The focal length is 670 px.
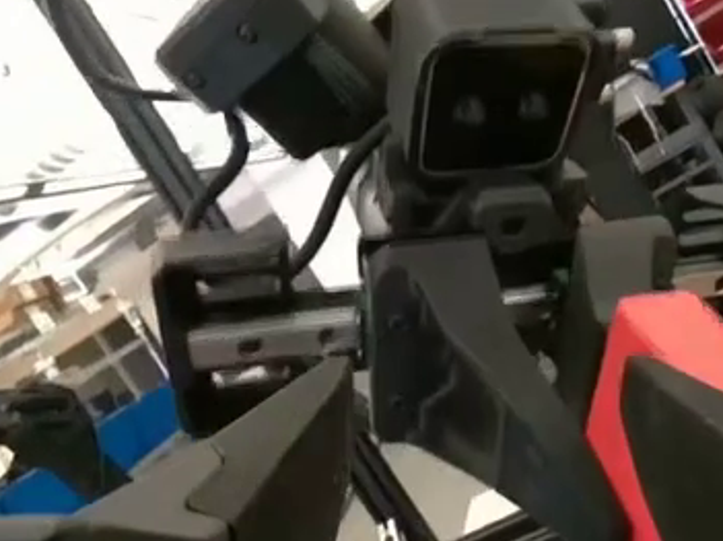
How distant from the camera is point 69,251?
3895 mm

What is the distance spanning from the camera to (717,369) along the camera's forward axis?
102mm

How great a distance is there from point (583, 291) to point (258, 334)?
0.290ft

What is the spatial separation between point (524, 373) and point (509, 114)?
76mm

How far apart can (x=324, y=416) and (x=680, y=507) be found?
4.8 cm

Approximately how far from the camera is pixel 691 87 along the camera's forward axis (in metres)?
3.49

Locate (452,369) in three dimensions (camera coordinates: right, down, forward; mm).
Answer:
(21, 23, 151)

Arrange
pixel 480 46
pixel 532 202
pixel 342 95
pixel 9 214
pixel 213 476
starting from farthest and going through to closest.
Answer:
pixel 9 214, pixel 342 95, pixel 532 202, pixel 480 46, pixel 213 476

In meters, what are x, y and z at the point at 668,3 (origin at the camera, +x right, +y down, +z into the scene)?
(1.787, -1.560, 3.704)

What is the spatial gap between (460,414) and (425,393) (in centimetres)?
1.6

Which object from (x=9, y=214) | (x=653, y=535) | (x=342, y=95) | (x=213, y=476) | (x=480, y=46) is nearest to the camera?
(x=213, y=476)

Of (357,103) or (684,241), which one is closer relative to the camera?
(684,241)

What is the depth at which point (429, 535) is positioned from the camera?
678mm

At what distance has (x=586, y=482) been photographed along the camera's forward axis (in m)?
0.12

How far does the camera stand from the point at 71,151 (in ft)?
12.78

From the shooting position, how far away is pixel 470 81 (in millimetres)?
173

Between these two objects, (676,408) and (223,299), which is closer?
(676,408)

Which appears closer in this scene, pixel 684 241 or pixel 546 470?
pixel 546 470

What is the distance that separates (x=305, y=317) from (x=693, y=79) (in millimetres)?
3959

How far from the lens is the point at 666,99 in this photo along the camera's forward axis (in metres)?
3.58

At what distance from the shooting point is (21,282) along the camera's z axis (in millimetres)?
3731

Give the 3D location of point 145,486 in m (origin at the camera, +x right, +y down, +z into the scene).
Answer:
(-0.021, 0.021, 0.066)

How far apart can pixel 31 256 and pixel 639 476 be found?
4.13 meters
